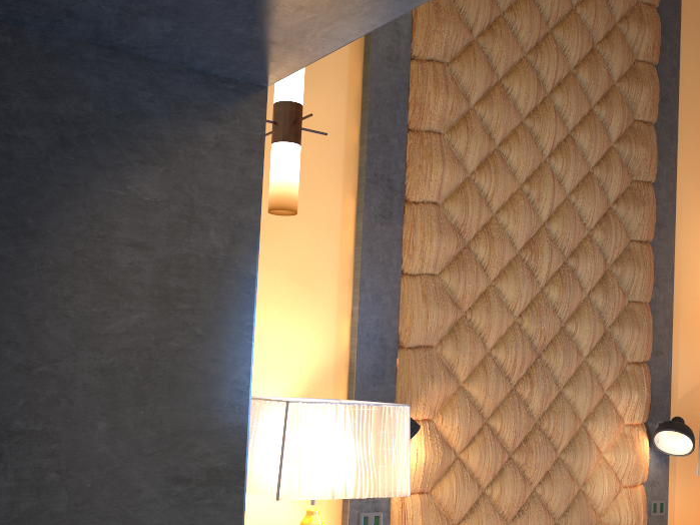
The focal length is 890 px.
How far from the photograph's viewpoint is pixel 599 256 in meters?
4.16

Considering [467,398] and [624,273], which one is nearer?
[467,398]

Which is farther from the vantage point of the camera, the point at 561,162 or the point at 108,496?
the point at 561,162

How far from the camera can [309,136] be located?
3.44m

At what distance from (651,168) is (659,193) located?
16 centimetres

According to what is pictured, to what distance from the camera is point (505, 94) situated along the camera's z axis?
12.8 ft

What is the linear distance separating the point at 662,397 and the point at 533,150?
1432 mm

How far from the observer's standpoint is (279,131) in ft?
8.45

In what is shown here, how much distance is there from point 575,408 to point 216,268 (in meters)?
2.65

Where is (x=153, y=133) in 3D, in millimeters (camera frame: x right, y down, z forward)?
(-387, -253, 1757)

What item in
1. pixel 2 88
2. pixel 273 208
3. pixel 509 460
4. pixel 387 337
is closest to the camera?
pixel 2 88

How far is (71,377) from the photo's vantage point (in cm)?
162

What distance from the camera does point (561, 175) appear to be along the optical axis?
4.08 m

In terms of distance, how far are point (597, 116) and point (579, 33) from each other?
384mm

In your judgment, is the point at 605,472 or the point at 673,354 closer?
the point at 605,472

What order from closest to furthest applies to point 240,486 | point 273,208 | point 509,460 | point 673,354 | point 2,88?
point 2,88 → point 240,486 → point 273,208 → point 509,460 → point 673,354

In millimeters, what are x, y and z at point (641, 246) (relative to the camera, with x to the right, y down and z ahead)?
(1397, -71, 4342)

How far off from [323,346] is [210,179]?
5.46 feet

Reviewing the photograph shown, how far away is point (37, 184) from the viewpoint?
1.62 m

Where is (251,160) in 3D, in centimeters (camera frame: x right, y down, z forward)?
(-21, -21, 187)

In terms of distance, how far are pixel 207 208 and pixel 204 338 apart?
26 centimetres

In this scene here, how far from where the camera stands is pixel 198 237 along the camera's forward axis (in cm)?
179

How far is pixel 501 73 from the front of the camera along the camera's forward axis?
3927mm
